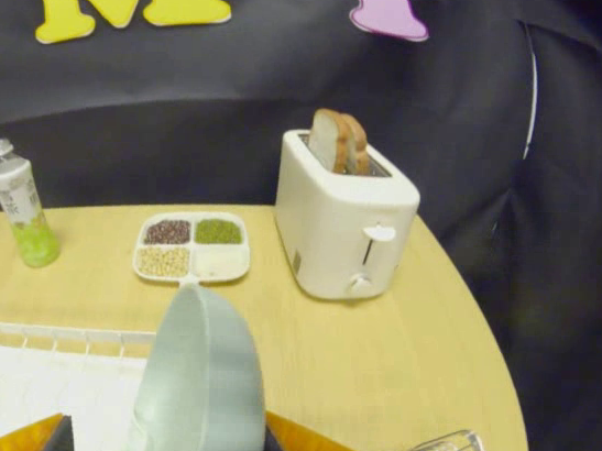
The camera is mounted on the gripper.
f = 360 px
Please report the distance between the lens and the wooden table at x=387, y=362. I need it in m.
0.360

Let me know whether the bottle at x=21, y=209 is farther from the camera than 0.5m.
no

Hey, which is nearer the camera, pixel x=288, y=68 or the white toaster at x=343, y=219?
white toaster at x=343, y=219

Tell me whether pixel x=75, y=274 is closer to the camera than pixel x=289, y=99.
yes

